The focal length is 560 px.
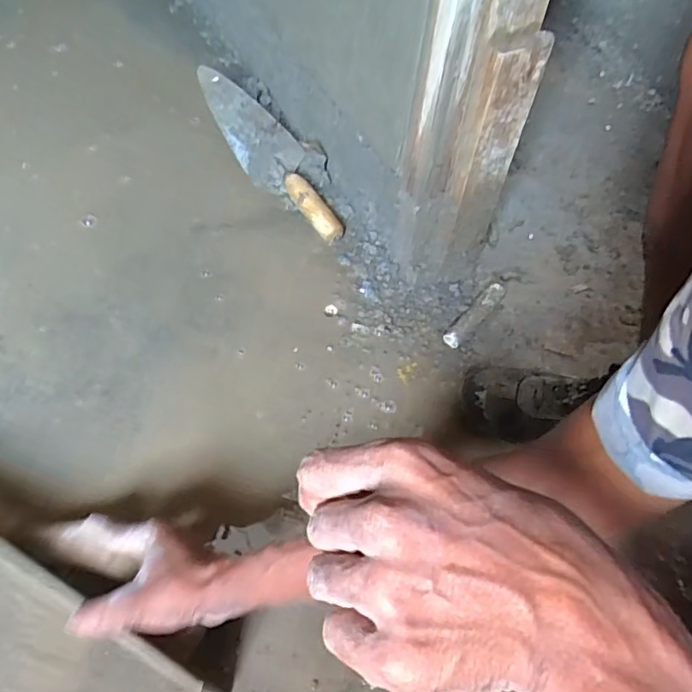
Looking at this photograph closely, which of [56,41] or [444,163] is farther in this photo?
[56,41]

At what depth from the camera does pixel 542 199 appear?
0.921m

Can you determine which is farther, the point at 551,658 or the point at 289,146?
the point at 289,146

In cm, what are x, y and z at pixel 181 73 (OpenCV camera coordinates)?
(-30.6, -50.6, 103.9)

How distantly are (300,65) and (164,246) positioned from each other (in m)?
0.345

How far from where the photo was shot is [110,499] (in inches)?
23.51

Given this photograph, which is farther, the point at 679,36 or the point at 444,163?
the point at 679,36

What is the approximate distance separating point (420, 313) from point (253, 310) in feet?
0.741

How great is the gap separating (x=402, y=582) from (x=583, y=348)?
0.641m

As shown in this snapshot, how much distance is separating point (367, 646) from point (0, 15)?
1458 mm

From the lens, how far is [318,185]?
2.892ft

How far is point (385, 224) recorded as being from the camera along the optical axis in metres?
0.791

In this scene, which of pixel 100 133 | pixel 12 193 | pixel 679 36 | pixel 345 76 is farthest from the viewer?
pixel 679 36

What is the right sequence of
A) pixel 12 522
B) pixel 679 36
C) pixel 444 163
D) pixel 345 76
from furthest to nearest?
pixel 679 36
pixel 345 76
pixel 444 163
pixel 12 522

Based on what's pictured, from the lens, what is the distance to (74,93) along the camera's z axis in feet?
3.340

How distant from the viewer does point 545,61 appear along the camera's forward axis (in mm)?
549

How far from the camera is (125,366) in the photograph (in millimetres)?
694

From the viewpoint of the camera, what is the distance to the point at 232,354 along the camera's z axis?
2.313 feet

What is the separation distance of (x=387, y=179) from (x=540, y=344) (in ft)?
0.980

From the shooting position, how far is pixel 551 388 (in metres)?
0.624

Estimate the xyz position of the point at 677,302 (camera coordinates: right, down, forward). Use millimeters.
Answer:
(147, -19, 248)

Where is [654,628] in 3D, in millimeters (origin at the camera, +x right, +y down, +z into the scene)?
(97, 89, 176)

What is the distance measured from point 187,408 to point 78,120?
632 millimetres
